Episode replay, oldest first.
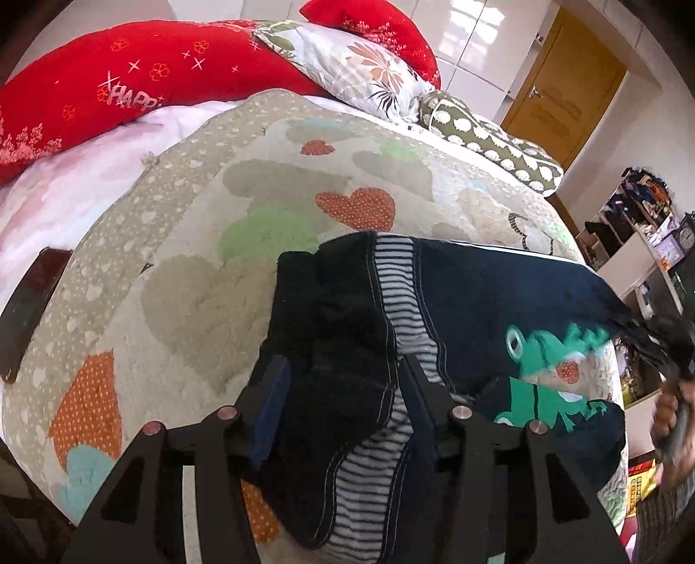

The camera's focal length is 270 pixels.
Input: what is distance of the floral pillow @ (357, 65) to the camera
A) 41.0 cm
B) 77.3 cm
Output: A
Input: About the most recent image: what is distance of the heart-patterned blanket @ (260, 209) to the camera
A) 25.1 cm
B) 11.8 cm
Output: A
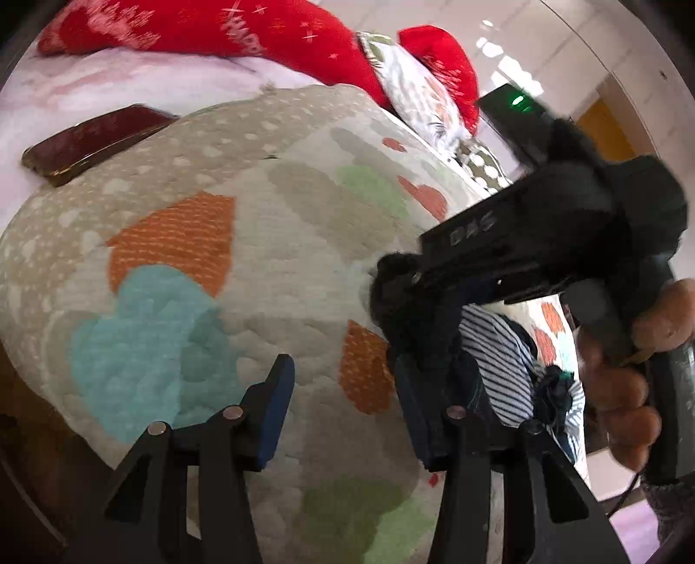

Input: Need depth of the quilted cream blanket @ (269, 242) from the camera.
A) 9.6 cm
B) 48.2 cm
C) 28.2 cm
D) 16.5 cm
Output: D
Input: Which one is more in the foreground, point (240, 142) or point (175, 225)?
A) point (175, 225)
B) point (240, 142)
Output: A
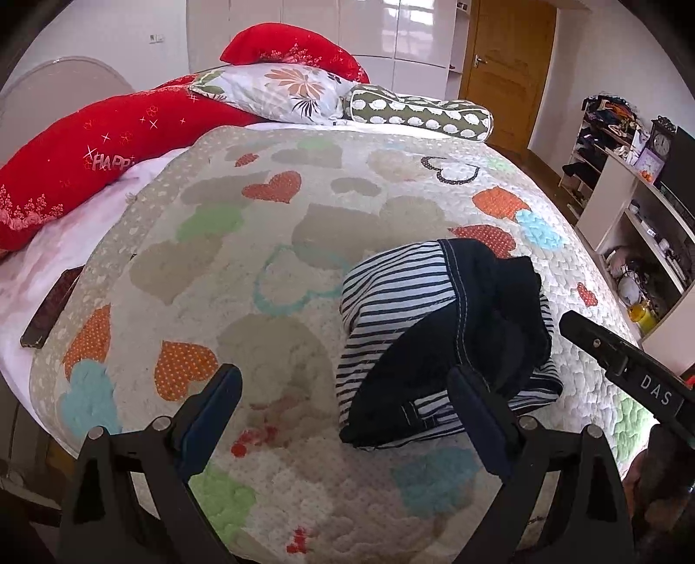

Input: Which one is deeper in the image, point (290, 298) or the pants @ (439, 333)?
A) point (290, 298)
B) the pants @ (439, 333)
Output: A
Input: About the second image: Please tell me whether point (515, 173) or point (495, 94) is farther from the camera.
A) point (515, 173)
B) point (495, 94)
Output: A
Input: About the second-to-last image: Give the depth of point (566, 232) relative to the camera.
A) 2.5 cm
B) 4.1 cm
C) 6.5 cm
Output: C
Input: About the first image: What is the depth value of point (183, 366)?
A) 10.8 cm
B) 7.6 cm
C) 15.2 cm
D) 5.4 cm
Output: C
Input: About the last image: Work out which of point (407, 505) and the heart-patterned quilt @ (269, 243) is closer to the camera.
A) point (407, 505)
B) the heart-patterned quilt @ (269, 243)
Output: A
